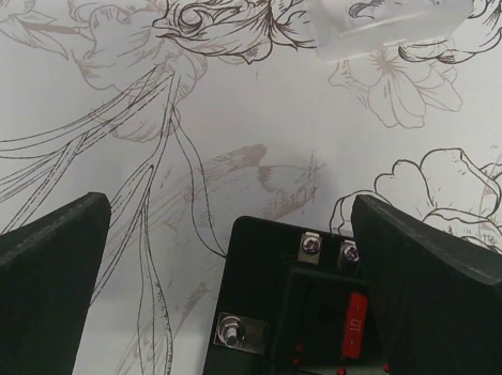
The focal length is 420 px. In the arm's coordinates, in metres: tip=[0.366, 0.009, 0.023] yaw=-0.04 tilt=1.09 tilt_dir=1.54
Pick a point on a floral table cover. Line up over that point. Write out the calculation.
Floral table cover: pixel (112, 44)
Going straight down, the gripper lands at: (219, 206)
Gap right in the picture ≈ -0.047 m
Gap up in the picture ≈ 0.070 m
Picture right, in the arm's axes = (cos(yaw), sin(yaw)) = (cos(-0.04), sin(-0.04)) = (0.999, -0.040)
Picture up, in the arm's axes = (-sin(yaw), cos(yaw)) = (0.040, 0.999)
Move = gap right · picture right + gap up · picture up = -0.047 · (0.999, -0.040) + 0.070 · (0.040, 0.999) = (-0.044, 0.072) m
Target = tip + move = (0.366, 0.009) + (-0.044, 0.072) = (0.322, 0.081) m
Distance to move = √((-0.044)² + 0.072²) = 0.084 m
Lined up before the move (within 0.02 m)? 0.084 ≥ 0.02, so no
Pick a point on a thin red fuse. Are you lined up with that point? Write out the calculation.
Thin red fuse: pixel (358, 306)
Going straight down, the gripper lands at: (219, 206)
Gap right in the picture ≈ 0.048 m
Gap up in the picture ≈ -0.035 m
Picture right, in the arm's axes = (cos(yaw), sin(yaw)) = (cos(-0.04), sin(-0.04)) = (0.999, -0.040)
Picture up, in the arm's axes = (-sin(yaw), cos(yaw)) = (0.040, 0.999)
Move = gap right · picture right + gap up · picture up = 0.048 · (0.999, -0.040) + (-0.035) · (0.040, 0.999) = (0.047, -0.037) m
Target = tip + move = (0.366, 0.009) + (0.047, -0.037) = (0.413, -0.028) m
Distance to move = √(0.047² + (-0.037)²) = 0.060 m
Lined up (within 0.02 m)? 0.060 ≥ 0.02, so no
